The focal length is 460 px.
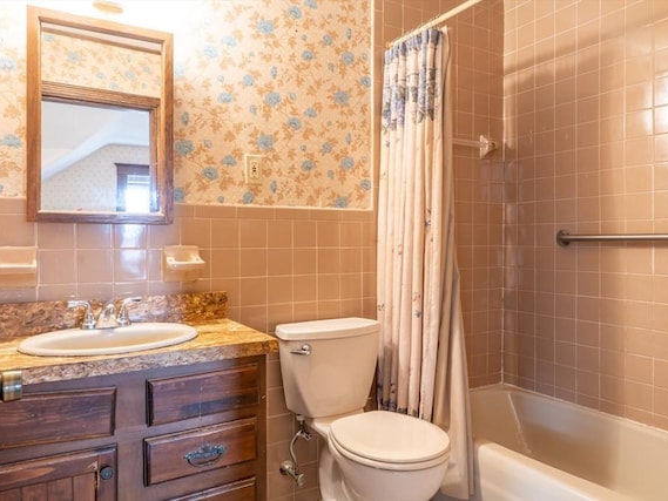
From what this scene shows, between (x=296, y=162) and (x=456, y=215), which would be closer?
(x=296, y=162)

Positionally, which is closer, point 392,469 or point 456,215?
point 392,469

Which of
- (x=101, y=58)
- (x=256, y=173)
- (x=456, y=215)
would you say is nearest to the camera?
(x=101, y=58)

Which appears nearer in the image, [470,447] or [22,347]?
[22,347]

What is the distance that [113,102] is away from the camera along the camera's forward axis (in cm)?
156

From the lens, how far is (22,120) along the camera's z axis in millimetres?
1430

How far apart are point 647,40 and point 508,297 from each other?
130cm

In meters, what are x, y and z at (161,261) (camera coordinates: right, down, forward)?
(-0.61, 0.04, 1.64)

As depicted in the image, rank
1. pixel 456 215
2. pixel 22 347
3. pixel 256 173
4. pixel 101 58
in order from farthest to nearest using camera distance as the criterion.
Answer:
1. pixel 456 215
2. pixel 256 173
3. pixel 101 58
4. pixel 22 347

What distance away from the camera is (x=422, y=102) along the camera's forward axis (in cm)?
179

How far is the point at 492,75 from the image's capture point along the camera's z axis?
246 cm

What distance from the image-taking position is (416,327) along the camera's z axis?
5.93 feet

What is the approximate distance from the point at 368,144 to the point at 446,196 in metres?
0.50

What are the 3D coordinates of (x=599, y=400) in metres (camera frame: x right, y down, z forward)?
(1.19, 0.67, 2.07)

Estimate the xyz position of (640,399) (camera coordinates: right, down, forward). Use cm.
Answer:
(128, 62, 192)

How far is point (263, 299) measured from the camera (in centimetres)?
185

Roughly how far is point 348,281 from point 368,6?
4.05ft

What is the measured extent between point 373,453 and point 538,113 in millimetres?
1830

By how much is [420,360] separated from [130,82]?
1460 millimetres

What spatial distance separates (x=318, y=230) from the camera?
197cm

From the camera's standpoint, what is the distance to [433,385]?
177cm

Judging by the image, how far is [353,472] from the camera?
1439 millimetres

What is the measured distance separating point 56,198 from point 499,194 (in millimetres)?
2038
